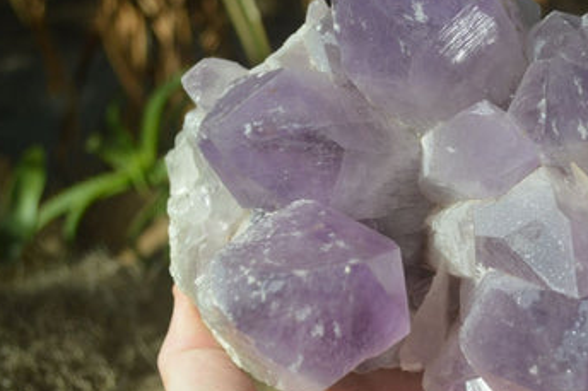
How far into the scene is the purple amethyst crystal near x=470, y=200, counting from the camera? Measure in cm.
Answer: 42.3 cm
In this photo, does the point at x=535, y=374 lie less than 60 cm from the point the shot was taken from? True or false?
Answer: true
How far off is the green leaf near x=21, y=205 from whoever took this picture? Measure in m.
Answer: 0.655 m
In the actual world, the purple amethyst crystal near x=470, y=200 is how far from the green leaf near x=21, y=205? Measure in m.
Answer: 0.301 m
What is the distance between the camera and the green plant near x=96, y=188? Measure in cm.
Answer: 66.2 cm
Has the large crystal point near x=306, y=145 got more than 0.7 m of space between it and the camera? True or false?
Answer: false
